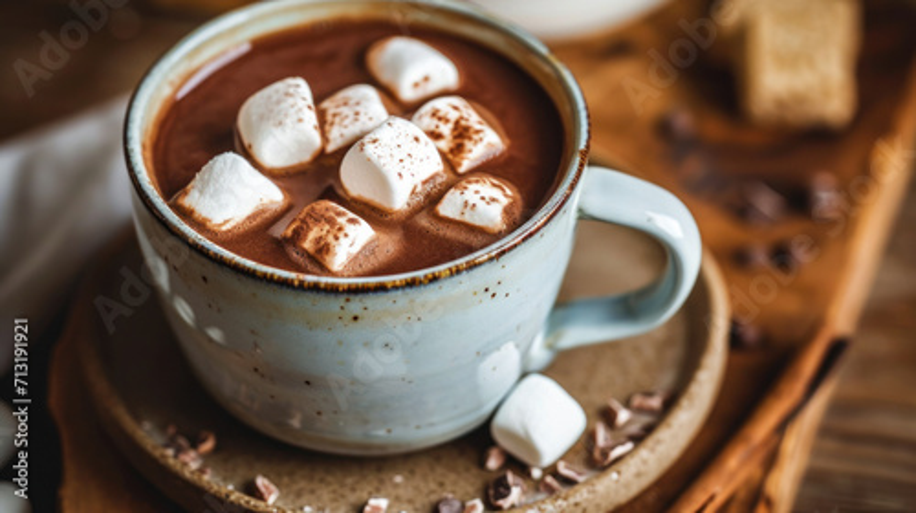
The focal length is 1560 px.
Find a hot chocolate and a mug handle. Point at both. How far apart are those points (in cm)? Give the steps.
Hot chocolate: at (319, 174), depth ≈ 32.7 cm
Mug handle: at (636, 303), depth ≈ 35.0 cm
Difference in the image plane ≈ 7.4 cm
Depth difference = 35.0 - 32.7 = 2.3 cm
Distance = √(difference in the image plane² + depth difference²) = √(7.4² + 2.3²) = 7.7 cm
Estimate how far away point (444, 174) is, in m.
0.327
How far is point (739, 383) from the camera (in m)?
0.372
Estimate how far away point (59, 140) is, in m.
0.429
